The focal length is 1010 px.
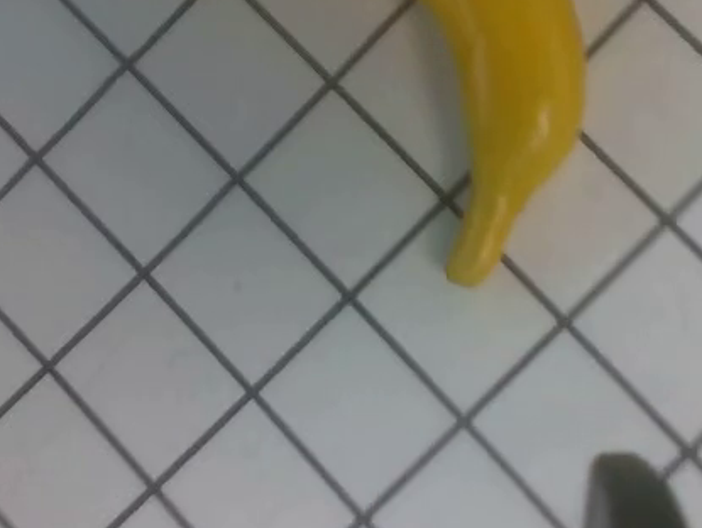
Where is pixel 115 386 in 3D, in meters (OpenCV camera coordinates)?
(-0.070, 0.036, 0.302)

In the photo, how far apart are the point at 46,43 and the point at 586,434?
19.6 cm

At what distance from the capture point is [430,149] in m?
0.297

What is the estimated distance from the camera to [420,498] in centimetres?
28.7

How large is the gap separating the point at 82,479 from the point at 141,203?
8.4cm

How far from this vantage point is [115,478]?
29.9 cm

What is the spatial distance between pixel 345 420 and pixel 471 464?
3.8 cm

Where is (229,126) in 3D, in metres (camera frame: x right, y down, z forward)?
(-0.036, -0.041, 0.306)

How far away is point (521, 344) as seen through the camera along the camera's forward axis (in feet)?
0.935

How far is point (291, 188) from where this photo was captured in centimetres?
30.1

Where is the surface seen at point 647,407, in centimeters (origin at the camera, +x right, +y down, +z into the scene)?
(8.2, 3.9, 27.8)

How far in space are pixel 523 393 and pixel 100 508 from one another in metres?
0.129

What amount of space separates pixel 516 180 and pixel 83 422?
0.475 feet

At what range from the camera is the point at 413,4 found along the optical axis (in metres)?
0.302

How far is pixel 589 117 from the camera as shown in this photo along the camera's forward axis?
289 millimetres

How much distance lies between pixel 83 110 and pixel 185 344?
77 mm

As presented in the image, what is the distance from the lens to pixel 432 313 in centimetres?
29.1

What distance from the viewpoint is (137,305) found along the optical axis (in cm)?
30.3
